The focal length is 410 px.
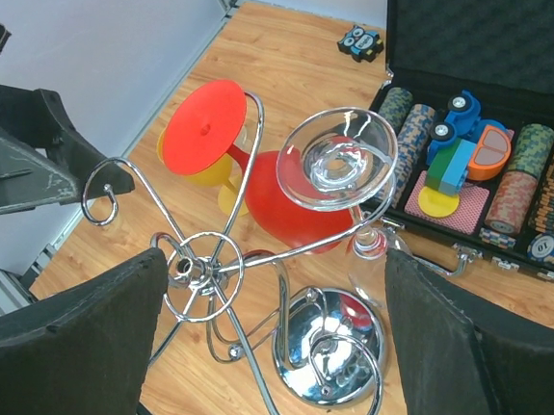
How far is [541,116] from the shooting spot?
0.507 m

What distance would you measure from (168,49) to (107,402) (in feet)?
2.858

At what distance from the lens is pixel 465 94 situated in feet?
1.687

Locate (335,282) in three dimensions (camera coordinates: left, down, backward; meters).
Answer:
(-0.079, 0.101, -0.553)

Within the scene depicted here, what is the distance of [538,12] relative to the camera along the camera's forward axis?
46.0 centimetres

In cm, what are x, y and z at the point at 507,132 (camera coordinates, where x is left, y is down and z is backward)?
(-29.5, -9.6, -51.9)

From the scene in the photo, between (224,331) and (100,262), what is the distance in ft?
0.890

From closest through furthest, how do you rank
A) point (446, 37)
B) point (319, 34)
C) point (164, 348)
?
point (446, 37) → point (164, 348) → point (319, 34)

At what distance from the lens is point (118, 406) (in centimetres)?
10.9

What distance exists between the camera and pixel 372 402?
18.24 inches

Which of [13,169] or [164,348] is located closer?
[13,169]

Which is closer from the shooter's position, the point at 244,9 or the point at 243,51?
the point at 243,51

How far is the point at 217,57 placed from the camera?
2.723ft

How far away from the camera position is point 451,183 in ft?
1.597

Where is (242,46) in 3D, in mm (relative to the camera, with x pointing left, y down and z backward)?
(68, -317, -816)

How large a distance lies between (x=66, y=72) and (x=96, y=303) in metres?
0.761

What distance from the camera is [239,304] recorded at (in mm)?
588

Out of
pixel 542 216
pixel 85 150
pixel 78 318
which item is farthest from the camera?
pixel 542 216

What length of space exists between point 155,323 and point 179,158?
16.6cm

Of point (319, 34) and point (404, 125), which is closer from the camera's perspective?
point (404, 125)

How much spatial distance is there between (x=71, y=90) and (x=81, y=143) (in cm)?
48.8

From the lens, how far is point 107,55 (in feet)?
2.539

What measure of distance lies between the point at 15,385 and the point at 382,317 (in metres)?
0.483
